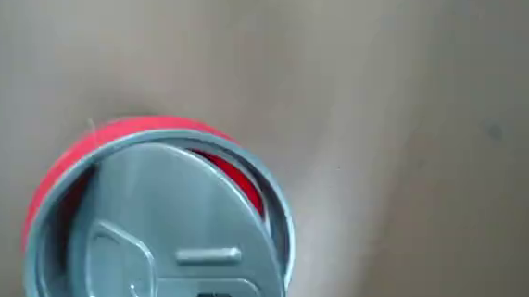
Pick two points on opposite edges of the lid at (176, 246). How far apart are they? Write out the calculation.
True size: about 11.6 cm
Edges: (68, 247), (273, 246)
Size in pixels = sqrt((273 - 68)^2 + (247 - 246)^2) = 205 px
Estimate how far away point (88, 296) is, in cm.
20.4
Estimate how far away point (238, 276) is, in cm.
18.4
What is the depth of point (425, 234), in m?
0.560
